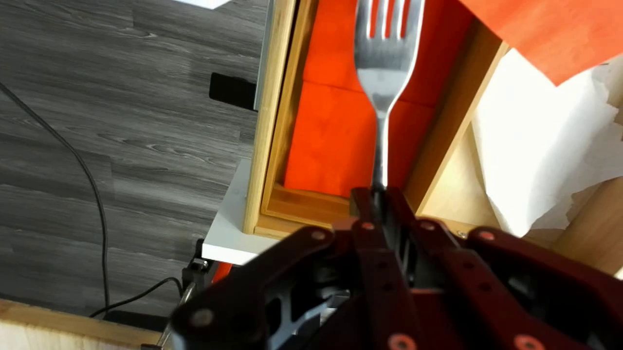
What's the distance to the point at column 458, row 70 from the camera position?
31.1 centimetres
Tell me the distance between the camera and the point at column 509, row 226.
39.5 centimetres
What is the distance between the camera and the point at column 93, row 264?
154.3 centimetres
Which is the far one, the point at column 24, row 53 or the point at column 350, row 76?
The point at column 24, row 53
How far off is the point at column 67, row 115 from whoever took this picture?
118.4 centimetres
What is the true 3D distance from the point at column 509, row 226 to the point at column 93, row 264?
166.9 centimetres
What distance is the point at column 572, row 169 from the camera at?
37.7 centimetres
